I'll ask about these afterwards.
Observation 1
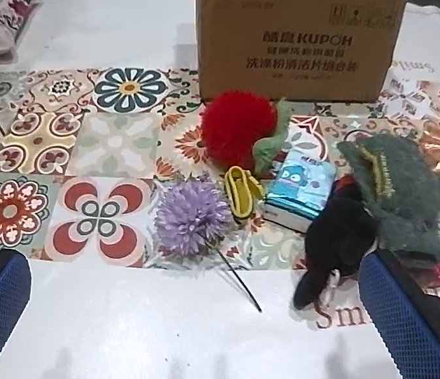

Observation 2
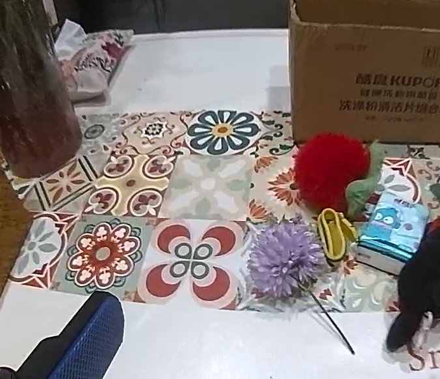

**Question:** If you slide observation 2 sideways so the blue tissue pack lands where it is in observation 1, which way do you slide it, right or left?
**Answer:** Left

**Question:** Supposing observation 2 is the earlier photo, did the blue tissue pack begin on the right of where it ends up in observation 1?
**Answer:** Yes

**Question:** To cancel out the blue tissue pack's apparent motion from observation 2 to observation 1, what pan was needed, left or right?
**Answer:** Left

